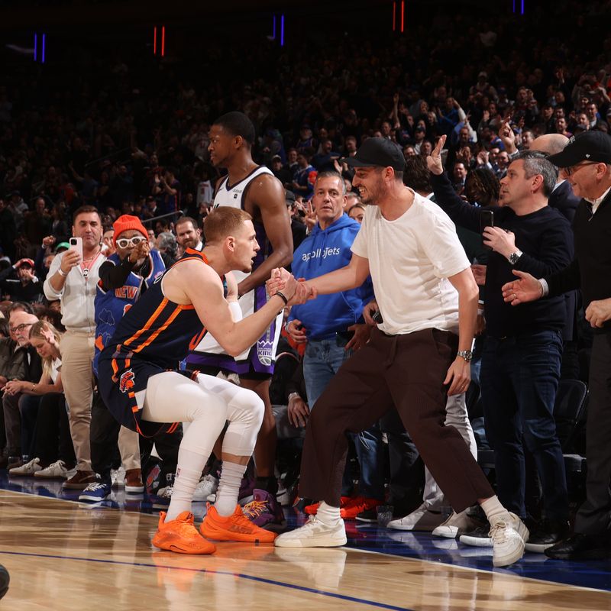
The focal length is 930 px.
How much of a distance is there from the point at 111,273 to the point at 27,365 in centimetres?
253

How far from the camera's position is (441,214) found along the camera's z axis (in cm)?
432

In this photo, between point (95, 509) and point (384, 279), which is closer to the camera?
point (384, 279)

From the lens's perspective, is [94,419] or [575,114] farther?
[575,114]

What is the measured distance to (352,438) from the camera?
595 centimetres

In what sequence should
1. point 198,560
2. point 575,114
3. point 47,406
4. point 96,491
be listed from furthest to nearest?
point 575,114
point 47,406
point 96,491
point 198,560

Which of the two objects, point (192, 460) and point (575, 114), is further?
point (575, 114)

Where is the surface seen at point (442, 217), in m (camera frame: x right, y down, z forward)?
(0.63, -0.41, 4.29)

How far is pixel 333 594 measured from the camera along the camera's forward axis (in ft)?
10.6

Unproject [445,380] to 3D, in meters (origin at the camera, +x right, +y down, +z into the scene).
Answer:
(0.62, 0.33, 4.10)

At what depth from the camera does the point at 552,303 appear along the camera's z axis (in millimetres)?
4551

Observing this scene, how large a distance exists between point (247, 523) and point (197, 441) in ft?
1.92

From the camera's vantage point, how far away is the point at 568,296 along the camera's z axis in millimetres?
4785

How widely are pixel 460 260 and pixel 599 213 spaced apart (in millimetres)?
652

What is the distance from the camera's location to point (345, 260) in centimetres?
539

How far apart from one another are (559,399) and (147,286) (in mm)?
2986

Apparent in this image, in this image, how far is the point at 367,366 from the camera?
4293mm

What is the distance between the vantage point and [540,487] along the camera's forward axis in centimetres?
512

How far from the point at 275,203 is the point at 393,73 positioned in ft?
38.1

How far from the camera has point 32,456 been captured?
25.9 ft

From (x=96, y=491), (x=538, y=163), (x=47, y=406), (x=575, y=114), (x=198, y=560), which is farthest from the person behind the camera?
(x=575, y=114)

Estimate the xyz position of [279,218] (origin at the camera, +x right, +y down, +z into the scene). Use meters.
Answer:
(-0.14, -0.48, 5.15)

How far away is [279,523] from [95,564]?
1.29m
